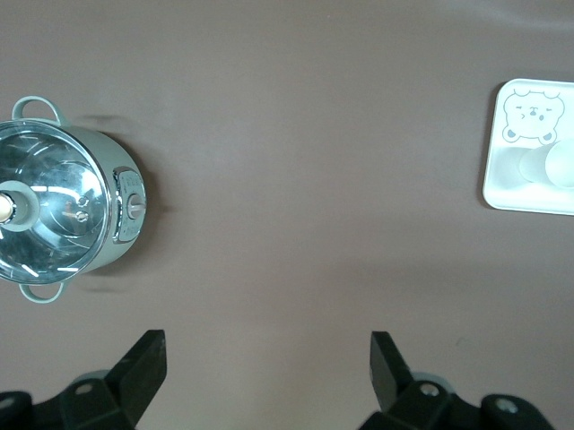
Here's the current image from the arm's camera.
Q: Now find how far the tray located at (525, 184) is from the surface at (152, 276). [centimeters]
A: Just about 69.1 cm.
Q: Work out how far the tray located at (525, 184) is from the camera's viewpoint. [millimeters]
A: Approximately 603 mm.
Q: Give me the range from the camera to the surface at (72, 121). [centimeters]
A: Depth: 61.9 cm.
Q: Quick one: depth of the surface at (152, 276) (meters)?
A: Its depth is about 0.650 m.
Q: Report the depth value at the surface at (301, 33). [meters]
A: 0.589 m from the camera.
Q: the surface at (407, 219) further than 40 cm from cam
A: Yes
